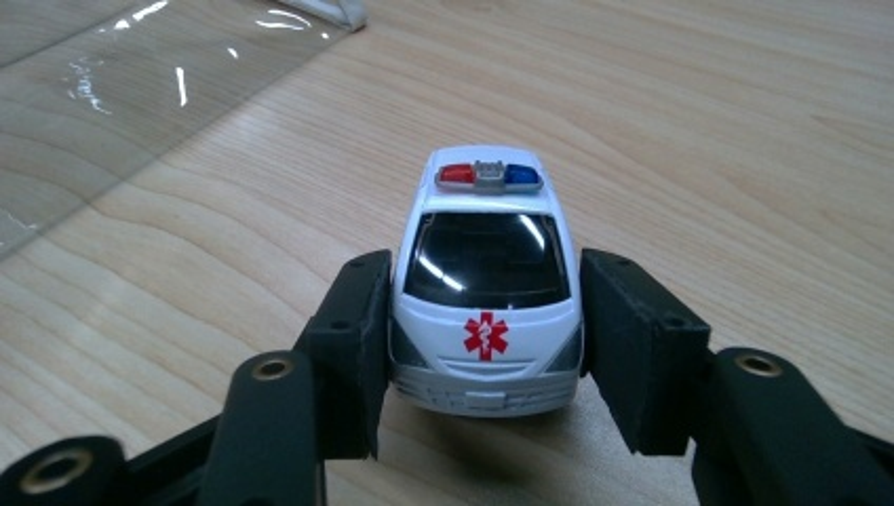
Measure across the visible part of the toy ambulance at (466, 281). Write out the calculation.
Actual size ≈ 3.3 cm
Edge pixels: (395, 281), (576, 281)
Apparent size = 576 − 395 = 181 px
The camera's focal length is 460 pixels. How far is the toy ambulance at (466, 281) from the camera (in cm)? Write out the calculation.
Depth = focal length × actual size ÷ apparent size = 460 × 3.3 ÷ 181 = 8.4 cm
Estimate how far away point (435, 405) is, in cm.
8.1
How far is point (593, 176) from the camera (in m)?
0.163
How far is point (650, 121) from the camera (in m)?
0.182
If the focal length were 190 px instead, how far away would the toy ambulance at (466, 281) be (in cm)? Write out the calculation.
Depth = focal length × actual size ÷ apparent size = 190 × 3.3 ÷ 181 = 3.5 cm
